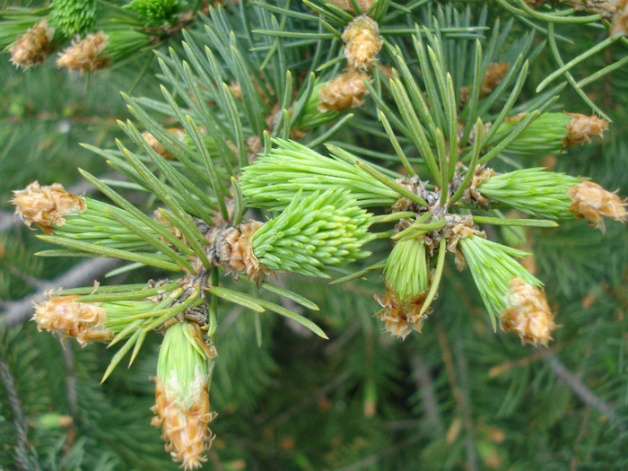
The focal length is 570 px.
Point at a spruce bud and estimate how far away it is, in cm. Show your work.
Location: (183, 395)
Endpoints: (181, 323), (187, 468)
Apparent size = √((187 − 181)² + (468 − 323)²) = 145 px
True size ≈ 2.2 cm
Depth = focal length × true size / apparent size = 570 × 2.2 / 145 = 8.6 cm
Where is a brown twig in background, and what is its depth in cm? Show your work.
Location: (581, 388)
Endpoints: (545, 357), (623, 428)
Apparent size = √((623 − 545)² + (428 − 357)²) = 105 px
True size ≈ 3.3 cm
Depth = focal length × true size / apparent size = 570 × 3.3 / 105 = 17.9 cm
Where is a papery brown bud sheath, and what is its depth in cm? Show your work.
Location: (73, 319)
Endpoints: (35, 309), (112, 332)
Apparent size = √((112 − 35)² + (332 − 309)²) = 80 px
True size ≈ 1.2 cm
Depth = focal length × true size / apparent size = 570 × 1.2 / 80 = 8.6 cm
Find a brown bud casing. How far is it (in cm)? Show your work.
Location: (184, 422)
Endpoints: (174, 385), (194, 468)
Apparent size = √((194 − 174)² + (468 − 385)²) = 85 px
True size ≈ 1.3 cm
Depth = focal length × true size / apparent size = 570 × 1.3 / 85 = 8.7 cm
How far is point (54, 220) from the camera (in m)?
0.091
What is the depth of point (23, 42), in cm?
10.9
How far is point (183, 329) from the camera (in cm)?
9.0
